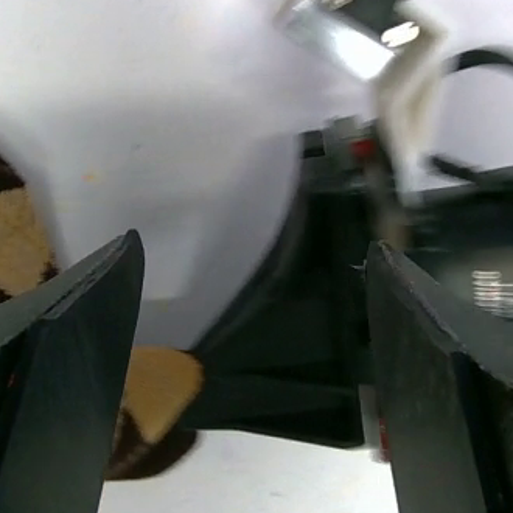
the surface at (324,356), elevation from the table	0.064 metres.
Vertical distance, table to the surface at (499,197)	0.099 metres.
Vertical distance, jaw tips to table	0.094 metres.
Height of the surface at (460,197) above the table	0.090 metres.
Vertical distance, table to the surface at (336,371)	0.067 metres.
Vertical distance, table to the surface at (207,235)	0.000 metres.
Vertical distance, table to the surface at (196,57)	0.000 metres.
